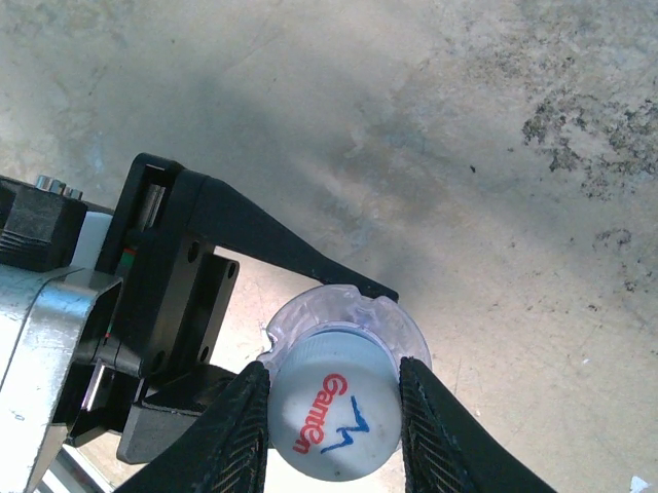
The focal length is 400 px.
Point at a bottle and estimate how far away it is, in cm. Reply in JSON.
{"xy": [341, 341], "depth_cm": 9.6}
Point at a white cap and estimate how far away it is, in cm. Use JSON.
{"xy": [334, 413], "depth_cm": 8.9}
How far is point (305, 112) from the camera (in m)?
0.300
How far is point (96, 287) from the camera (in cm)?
8.2
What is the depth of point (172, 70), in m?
0.323
